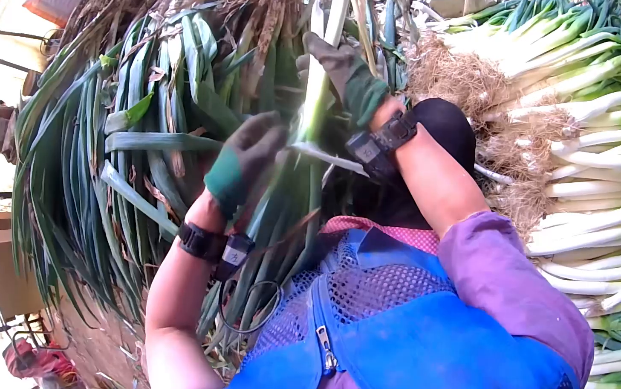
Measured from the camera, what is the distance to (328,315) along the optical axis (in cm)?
22.8

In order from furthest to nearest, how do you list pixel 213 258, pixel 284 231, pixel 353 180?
pixel 353 180, pixel 284 231, pixel 213 258

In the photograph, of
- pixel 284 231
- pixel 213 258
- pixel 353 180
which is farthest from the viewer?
pixel 353 180

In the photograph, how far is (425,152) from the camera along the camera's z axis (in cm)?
30.5

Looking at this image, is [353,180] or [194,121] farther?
[353,180]

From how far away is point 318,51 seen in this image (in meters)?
0.309

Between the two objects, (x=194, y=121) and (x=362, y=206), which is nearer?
(x=194, y=121)

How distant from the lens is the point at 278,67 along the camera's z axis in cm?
60.5

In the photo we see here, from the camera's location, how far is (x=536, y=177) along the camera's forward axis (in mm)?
358

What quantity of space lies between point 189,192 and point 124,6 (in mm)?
590

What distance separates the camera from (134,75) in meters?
0.378

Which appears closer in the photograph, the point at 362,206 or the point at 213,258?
the point at 213,258

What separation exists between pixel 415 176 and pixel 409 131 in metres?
0.063

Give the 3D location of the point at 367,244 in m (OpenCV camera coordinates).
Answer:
(0.068, 0.060, 0.303)

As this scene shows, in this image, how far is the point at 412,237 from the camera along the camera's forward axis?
43.1 cm

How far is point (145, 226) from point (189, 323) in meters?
0.204

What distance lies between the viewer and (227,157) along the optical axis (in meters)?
0.318

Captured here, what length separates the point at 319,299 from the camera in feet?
0.810

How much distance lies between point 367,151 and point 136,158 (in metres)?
0.379

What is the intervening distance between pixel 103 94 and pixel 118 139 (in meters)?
0.149

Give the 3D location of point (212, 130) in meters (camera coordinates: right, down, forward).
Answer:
(-0.175, -0.113, 0.436)

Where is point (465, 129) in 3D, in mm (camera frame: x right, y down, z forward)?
(266, -109, 382)

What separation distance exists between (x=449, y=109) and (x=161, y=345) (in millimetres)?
548
